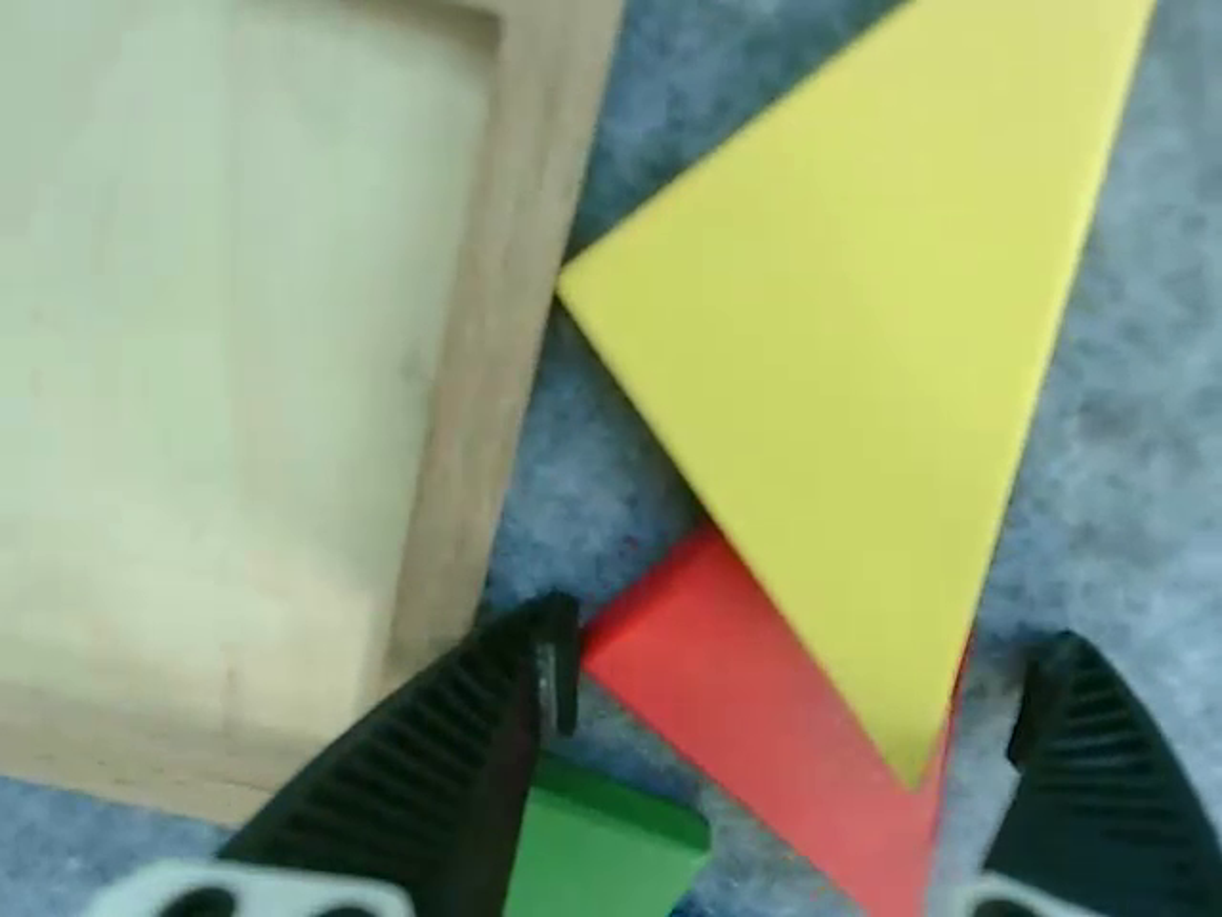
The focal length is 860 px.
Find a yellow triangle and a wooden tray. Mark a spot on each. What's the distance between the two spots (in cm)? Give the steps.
Yellow triangle: pixel (825, 314), depth ~ 8.3 cm
Wooden tray: pixel (287, 214), depth ~ 8.9 cm
Difference in the image plane ~ 5.5 cm
Depth difference = 8.9 - 8.3 = 0.6 cm
Straight-line distance = sqrt(difference in the image plane**2 + depth difference**2) = sqrt(5.5**2 + 0.6**2) = 5.5 cm
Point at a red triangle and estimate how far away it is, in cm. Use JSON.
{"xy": [694, 648], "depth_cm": 10.6}
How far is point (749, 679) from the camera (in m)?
0.108
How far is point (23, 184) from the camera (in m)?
0.089
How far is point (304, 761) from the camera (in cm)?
12.2
